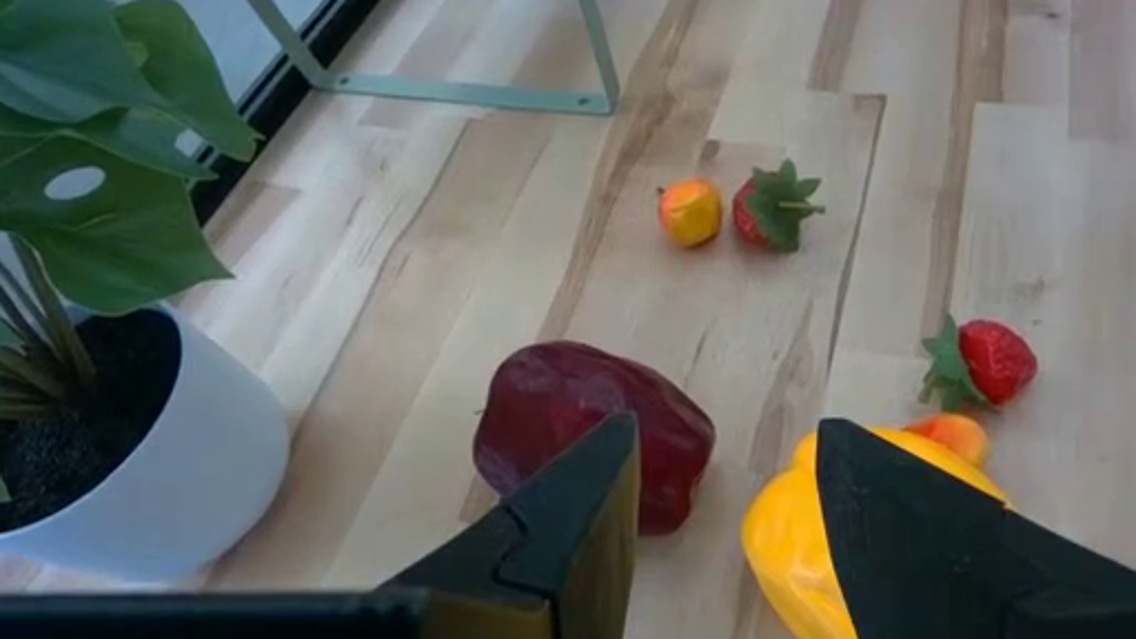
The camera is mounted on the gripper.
To grasp the yellow fruit at column 688, row 211, what opening width is needed? Roughly is fine. 3 cm
how far the maroon fruit at column 560, row 387 from the yellow pepper at column 782, row 533
Roughly is fine. 9 cm
Let me know the depth of the maroon fruit at column 560, row 387. Roughly is fine. 24 cm
